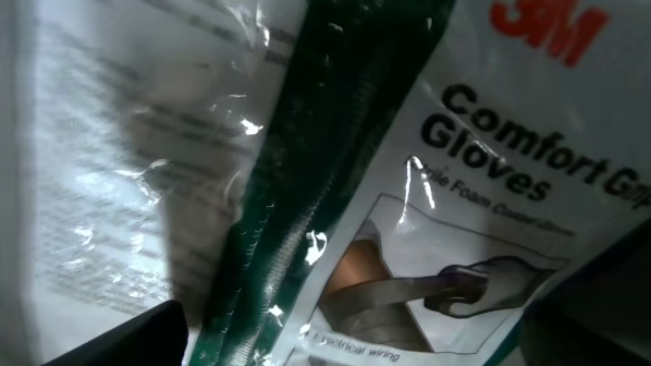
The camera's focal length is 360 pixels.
Q: Lateral shift needed to align the end effector with the glove pack seen at (478, 186), in centimeters?
A: It comes to 3.0 cm to the right.
Q: how about the glove pack seen at (478, 186), up or down from the gripper's centerline in the gripper cam?
A: Up, as the camera sees it.
Q: So how far away from us is the glove pack seen at (478, 186) in this picture, in centimeters?
A: I'd say 8.1 cm.
